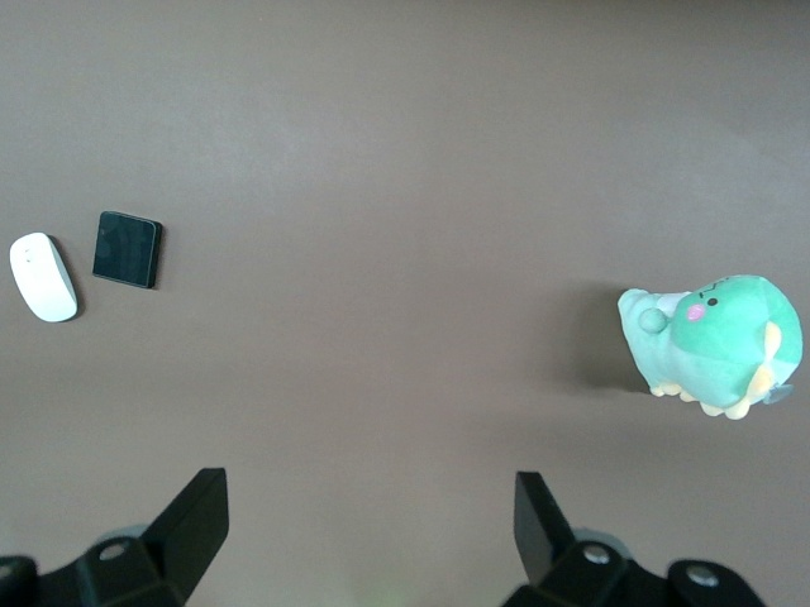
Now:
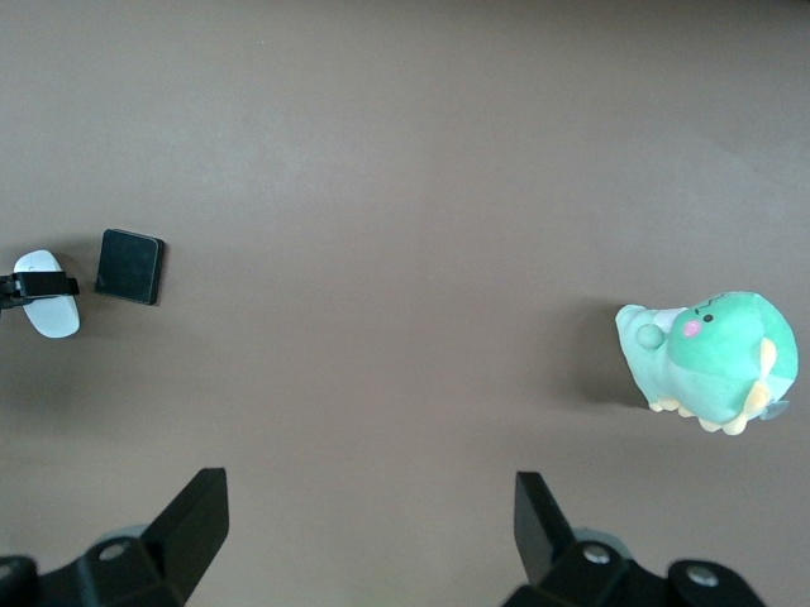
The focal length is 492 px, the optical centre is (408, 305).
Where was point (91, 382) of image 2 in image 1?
[90, 366]
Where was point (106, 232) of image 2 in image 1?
[103, 214]
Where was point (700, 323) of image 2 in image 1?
[704, 306]
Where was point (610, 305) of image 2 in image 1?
[613, 289]
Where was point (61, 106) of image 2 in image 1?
[54, 86]
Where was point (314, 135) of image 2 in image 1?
[313, 116]
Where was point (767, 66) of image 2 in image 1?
[778, 44]
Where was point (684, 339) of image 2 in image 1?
[687, 323]
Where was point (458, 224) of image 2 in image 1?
[460, 207]
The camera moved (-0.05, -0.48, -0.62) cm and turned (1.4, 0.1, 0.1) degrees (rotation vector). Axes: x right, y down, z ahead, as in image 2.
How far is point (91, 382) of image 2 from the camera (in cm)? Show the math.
Match in image 1: (90, 366)
Lens distortion: small
With the camera's turn undone = (90, 366) rotated by (-1.4, -0.1, -0.1) degrees = (88, 379)
Shift in x = 88 − 91 = -3 px, too small to triangulate
Estimated depth ≈ 64.5 cm
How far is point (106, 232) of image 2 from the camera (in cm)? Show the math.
Match in image 1: (103, 214)
Lens distortion: small
With the camera's turn undone = (103, 214) rotated by (-1.4, -0.1, -0.1) degrees = (103, 227)
Shift in y = 227 − 232 = -5 px, too small to triangulate
Estimated depth ≈ 60.8 cm
